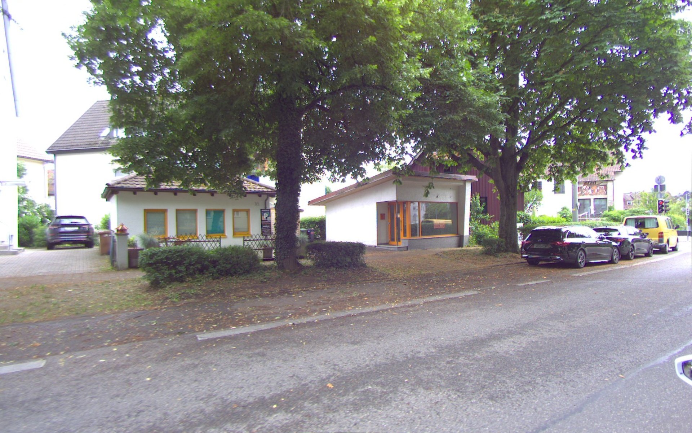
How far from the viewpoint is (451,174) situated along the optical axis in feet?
66.0

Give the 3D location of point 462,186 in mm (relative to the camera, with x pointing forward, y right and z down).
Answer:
(21171, 6789, -1863)

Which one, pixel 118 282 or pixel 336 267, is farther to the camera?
pixel 336 267

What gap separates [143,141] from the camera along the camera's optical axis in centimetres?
786

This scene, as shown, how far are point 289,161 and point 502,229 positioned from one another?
34.4ft

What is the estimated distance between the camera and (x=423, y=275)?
31.7ft

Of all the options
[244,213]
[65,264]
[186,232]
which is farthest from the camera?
[244,213]

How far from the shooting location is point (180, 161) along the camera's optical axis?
9.49 meters

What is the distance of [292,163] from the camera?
8.99 m

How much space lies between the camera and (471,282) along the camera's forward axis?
8597mm

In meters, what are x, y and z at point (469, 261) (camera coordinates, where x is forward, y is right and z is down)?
(12.92, 4.40, 1.49)

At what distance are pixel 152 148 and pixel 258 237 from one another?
6.20m

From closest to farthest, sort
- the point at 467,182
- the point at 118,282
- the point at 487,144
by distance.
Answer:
the point at 118,282, the point at 487,144, the point at 467,182

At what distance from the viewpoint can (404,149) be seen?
13151mm

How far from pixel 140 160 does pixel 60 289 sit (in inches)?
119

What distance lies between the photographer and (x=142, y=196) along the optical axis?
45.1 ft

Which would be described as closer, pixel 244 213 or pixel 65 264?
pixel 65 264

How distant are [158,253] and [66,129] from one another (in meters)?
27.3

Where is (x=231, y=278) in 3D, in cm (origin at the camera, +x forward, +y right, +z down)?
(811, -267, 129)

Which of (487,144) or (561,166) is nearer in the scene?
(487,144)

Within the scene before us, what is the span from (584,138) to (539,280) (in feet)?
25.2

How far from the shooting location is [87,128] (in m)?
26.8

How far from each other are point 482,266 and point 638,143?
6840 millimetres
